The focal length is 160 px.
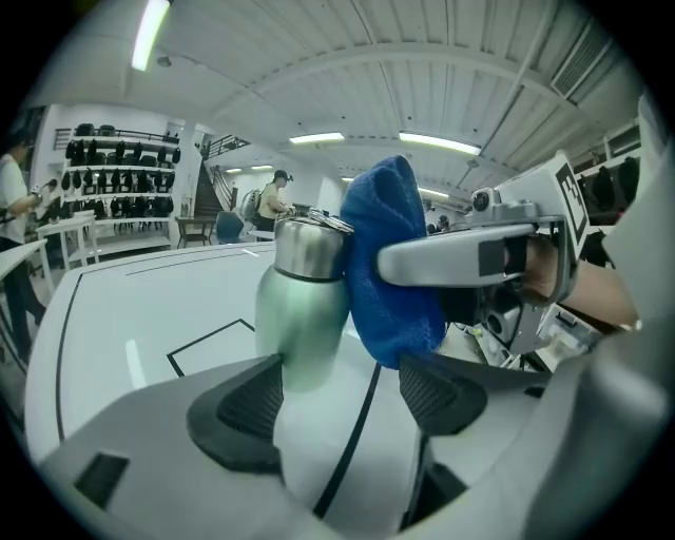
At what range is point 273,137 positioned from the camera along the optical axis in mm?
3123

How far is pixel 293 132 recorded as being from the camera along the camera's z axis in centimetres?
282.8

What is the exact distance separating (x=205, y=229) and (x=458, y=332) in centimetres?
444.4

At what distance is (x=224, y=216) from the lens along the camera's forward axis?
1.876 metres

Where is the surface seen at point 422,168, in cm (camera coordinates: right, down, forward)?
(206.9, -262.3, 331.5)

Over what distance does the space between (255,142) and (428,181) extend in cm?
481.5

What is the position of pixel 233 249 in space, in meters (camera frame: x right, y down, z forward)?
(-0.336, -0.073, 0.446)

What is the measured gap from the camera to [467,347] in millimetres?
1503

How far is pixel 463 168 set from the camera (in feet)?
8.430

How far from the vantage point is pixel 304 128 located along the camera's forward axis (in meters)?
2.637

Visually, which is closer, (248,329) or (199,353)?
(199,353)

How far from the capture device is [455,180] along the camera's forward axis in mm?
3284

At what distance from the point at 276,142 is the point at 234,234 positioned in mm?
3234

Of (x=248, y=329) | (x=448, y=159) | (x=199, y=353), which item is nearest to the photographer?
(x=199, y=353)

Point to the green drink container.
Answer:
(305, 315)

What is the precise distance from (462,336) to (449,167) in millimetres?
3504

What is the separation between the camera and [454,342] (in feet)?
5.184
